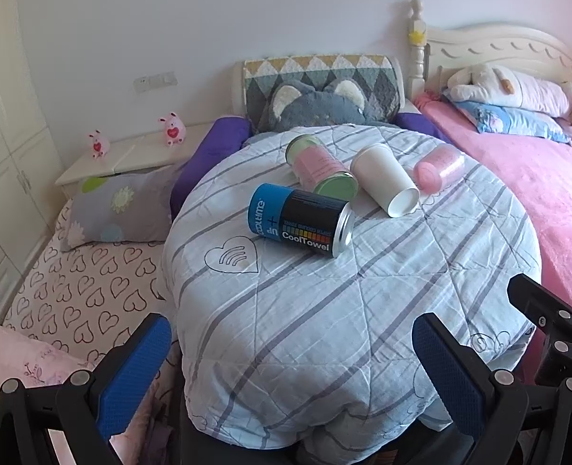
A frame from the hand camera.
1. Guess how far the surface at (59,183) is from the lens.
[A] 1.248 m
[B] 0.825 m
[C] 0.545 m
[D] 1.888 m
A
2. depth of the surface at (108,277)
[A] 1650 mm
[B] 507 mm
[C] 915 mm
C
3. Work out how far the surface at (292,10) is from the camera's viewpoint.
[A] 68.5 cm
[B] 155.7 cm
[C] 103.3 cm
C
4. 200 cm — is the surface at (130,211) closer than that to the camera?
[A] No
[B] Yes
B
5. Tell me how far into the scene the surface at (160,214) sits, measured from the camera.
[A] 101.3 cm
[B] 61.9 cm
A
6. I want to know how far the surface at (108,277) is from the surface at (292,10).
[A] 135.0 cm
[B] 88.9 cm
A
